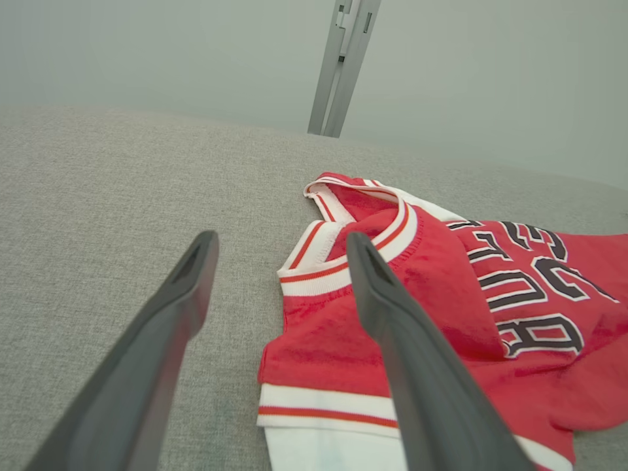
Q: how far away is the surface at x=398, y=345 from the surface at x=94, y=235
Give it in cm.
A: 21.7 cm.
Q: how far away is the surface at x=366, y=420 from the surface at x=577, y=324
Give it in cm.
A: 15.1 cm.
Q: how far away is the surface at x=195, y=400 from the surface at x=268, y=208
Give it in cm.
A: 15.8 cm.
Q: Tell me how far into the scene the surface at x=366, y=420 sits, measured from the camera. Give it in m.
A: 0.161 m.
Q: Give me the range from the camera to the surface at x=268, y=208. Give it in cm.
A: 26.9 cm.
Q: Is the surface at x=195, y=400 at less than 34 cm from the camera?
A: Yes.
